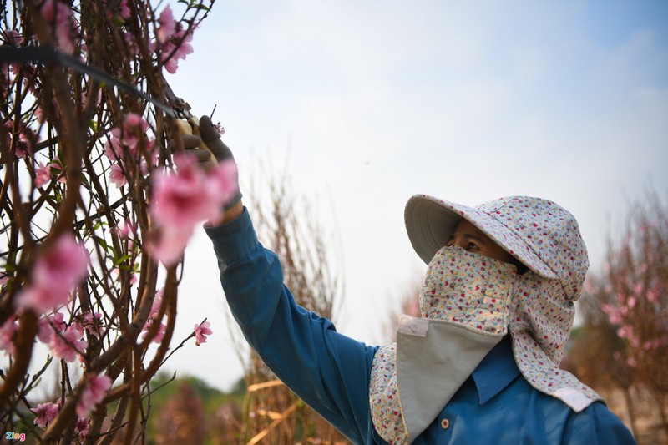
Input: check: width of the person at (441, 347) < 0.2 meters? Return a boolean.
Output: false
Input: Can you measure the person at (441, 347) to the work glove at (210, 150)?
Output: 0.49 meters
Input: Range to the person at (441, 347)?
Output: 1.30 meters
